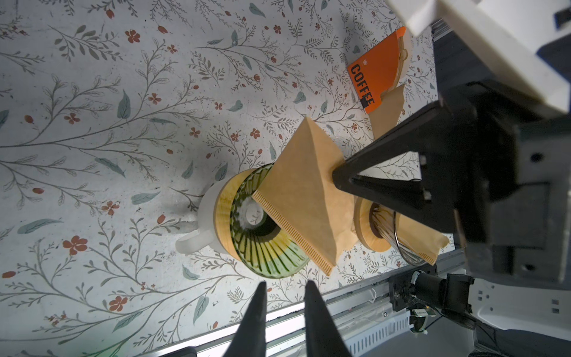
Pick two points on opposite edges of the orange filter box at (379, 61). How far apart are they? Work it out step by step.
Real span ≈ 8.6 cm
Opposite edges: (370, 49), (397, 84)
Apparent span = sqrt((397 - 370)^2 + (84 - 49)^2) = 44 px
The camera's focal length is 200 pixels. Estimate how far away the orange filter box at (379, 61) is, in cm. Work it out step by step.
Depth = focal length * real span / apparent span = 200 * 8.6 / 44 = 39.1 cm
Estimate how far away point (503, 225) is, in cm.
8.1
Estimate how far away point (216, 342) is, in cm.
28.0
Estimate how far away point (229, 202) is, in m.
0.21
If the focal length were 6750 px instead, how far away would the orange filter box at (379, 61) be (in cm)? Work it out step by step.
Depth = focal length * real span / apparent span = 6750 * 8.6 / 44 = 1319.3 cm
